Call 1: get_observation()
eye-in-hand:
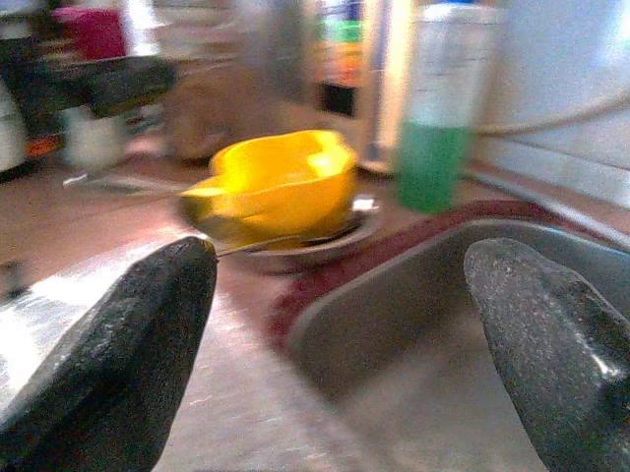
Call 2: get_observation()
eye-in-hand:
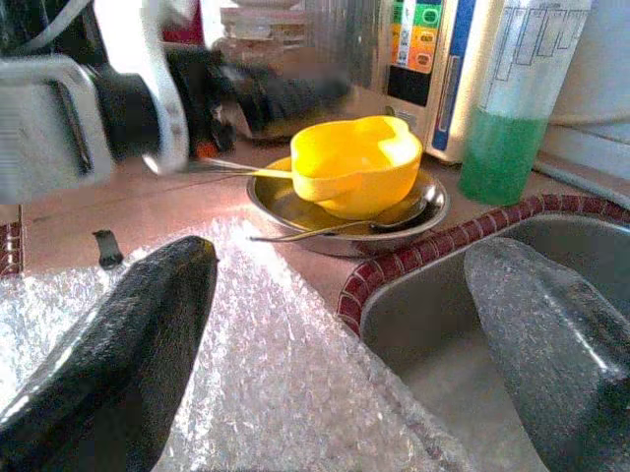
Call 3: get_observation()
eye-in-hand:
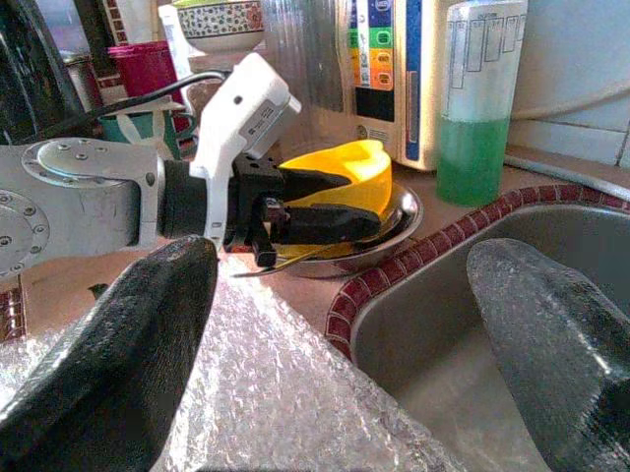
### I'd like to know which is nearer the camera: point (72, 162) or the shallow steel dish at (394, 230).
point (72, 162)

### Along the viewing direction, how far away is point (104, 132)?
~448 millimeters

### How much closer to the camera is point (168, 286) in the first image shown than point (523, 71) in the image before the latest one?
232 millimeters

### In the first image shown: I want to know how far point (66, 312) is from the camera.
~220 millimeters

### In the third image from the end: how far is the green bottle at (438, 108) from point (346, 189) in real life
~106 millimeters

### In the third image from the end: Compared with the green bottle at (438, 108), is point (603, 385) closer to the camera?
yes

